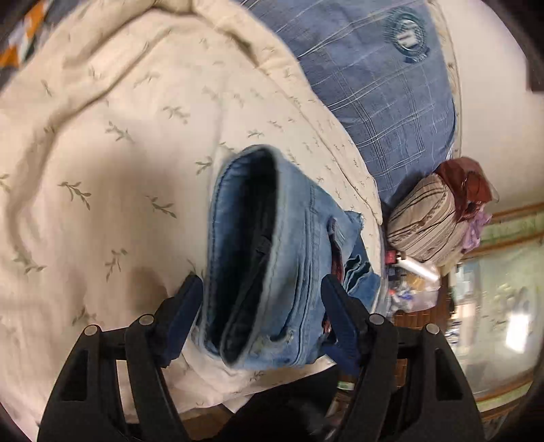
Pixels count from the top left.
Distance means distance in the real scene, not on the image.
dist the spot at pixel [358, 190] to the spot at pixel [225, 46]? Roughly is fine. Write numbers in words. -> Forty-two centimetres.
When you look at this picture and think about how far things are from the camera, which would you say is nearer, the spot at pixel [321, 176] or the spot at pixel [358, 190]? -> The spot at pixel [321, 176].
How far does the camera sit from the spot at pixel [159, 91]? Roughly is fine. Write numbers in words. -> Fourteen centimetres.
How much extra distance from the camera does the spot at pixel [362, 75] have compared with the spot at pixel [225, 46]? Roughly is fine. Write numbers in words. -> Fourteen centimetres.
How far into the scene is the spot at pixel [384, 329], counting from the camera? Roughly is fine. Write numbers in words. -> Six centimetres.
